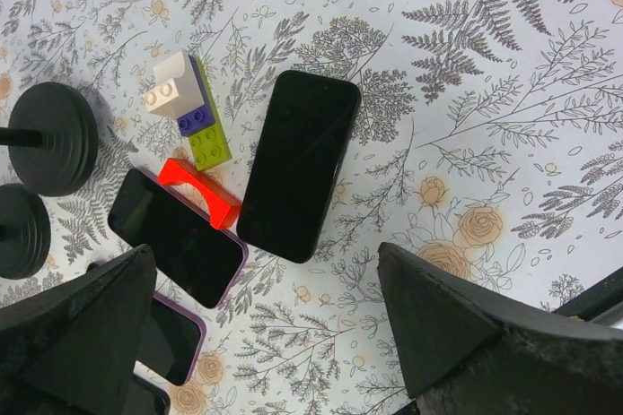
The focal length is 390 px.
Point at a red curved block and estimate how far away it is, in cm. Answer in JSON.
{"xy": [179, 172], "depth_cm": 33.6}
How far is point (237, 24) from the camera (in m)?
0.337
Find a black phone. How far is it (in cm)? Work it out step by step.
Location: (313, 106)
Endpoints: (269, 251), (322, 76)
Apparent size = √((322 - 269)² + (251 - 76)²) = 183 px
Real size ≈ 14.6 cm
Depth = focal length × real size / apparent size = 390 × 14.6 / 183 = 31.1 cm
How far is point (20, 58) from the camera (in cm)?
44.8
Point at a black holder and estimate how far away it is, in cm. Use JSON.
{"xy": [49, 136], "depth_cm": 37.3}
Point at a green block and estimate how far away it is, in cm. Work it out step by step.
Location: (210, 150)
Endpoints: (203, 129), (215, 165)
Apparent size = √((215 - 203)² + (165 - 129)²) = 38 px
Real size ≈ 3.3 cm
Depth = focal length × real size / apparent size = 390 × 3.3 / 38 = 33.9 cm
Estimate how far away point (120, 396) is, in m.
0.115
